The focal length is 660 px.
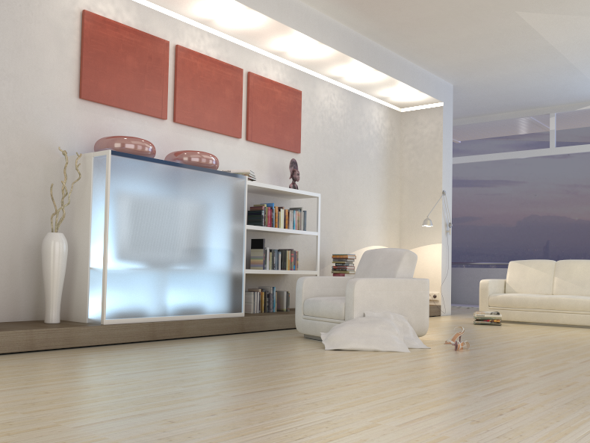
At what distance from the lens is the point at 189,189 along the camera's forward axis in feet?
19.6

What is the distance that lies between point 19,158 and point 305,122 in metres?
4.05

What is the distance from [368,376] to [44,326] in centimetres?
251

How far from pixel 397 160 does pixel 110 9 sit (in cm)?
553

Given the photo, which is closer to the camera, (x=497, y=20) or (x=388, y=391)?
(x=388, y=391)

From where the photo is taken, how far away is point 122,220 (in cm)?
536

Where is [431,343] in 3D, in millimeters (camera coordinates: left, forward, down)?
(-1224, 5954, 1095)

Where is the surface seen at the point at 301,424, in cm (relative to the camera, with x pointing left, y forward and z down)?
(-3, 264, 82)

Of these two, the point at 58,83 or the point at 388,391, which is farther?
the point at 58,83

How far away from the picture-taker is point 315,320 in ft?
19.6

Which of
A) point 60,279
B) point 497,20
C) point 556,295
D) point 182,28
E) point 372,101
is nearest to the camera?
point 60,279

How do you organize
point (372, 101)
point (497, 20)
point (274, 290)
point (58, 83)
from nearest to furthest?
point (58, 83)
point (274, 290)
point (497, 20)
point (372, 101)

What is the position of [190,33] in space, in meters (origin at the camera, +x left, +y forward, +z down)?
(1.10, 6.97, -1.96)

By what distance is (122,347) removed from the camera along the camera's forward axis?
5.11 meters

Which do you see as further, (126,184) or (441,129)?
(441,129)

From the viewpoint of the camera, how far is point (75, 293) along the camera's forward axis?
5.42 m

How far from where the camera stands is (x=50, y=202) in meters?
5.59

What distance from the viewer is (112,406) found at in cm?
289

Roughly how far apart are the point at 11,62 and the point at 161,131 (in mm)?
1632

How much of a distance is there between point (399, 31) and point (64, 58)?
421 centimetres

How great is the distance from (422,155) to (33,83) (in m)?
6.35

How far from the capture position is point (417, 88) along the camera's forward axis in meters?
9.51

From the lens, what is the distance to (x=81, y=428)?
248 centimetres
